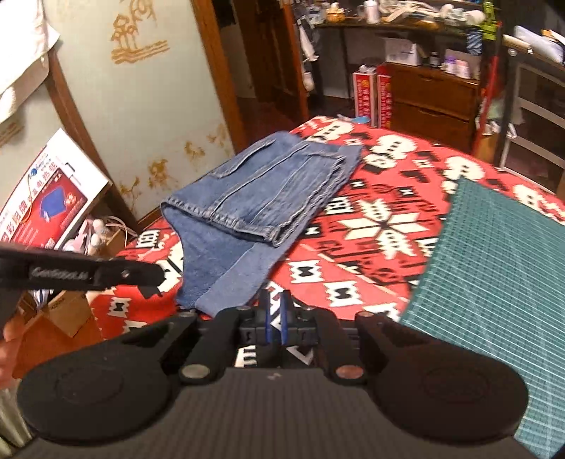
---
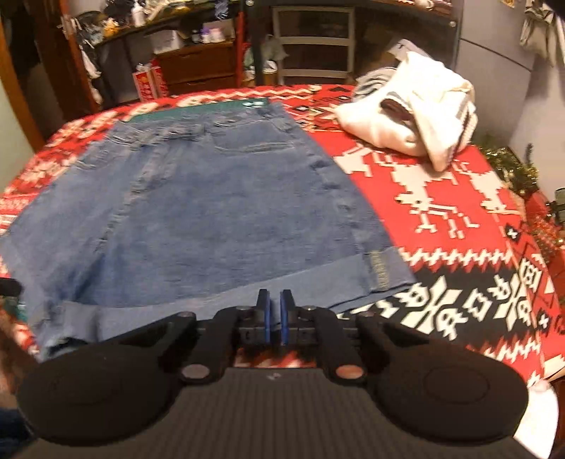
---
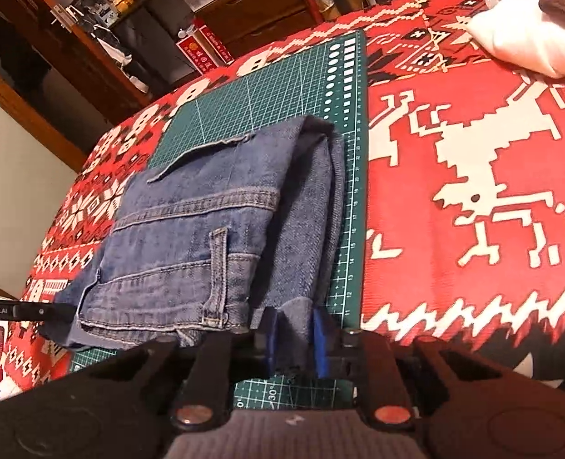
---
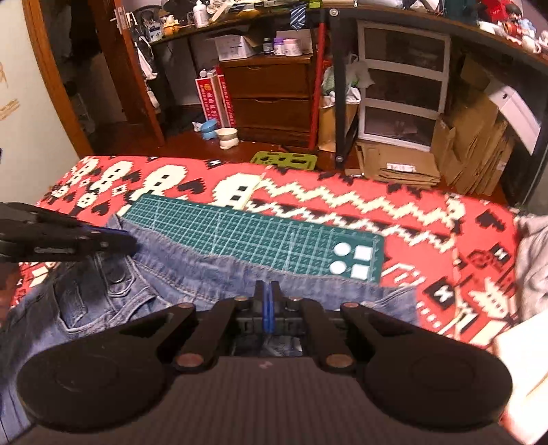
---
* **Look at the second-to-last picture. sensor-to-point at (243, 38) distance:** 1.359 m.
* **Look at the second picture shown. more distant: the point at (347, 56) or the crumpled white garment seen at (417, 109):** The point at (347, 56).
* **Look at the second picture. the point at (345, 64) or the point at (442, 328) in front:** The point at (442, 328).
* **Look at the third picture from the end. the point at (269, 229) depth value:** 0.222 m.
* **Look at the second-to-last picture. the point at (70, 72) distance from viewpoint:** 1.934 m.
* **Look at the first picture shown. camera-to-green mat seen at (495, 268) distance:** 0.192 m.
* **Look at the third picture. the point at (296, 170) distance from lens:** 0.212 m.
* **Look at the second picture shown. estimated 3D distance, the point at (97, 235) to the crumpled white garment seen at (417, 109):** 0.381 m.
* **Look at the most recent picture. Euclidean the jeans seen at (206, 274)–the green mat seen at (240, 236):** 0.053 m.
